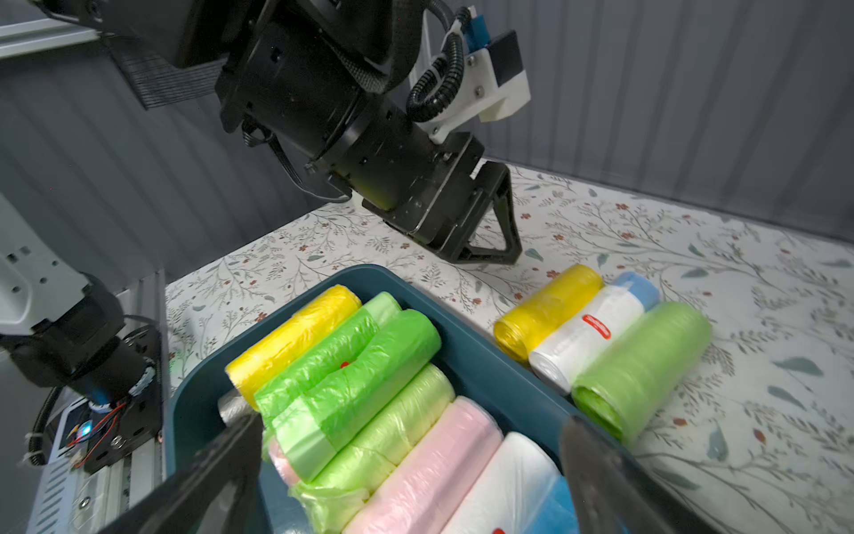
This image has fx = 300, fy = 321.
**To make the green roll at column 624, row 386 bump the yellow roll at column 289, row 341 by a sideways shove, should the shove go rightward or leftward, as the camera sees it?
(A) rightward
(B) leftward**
(B) leftward

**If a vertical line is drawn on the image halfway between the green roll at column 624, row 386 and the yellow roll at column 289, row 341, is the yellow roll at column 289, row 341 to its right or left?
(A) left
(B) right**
(A) left

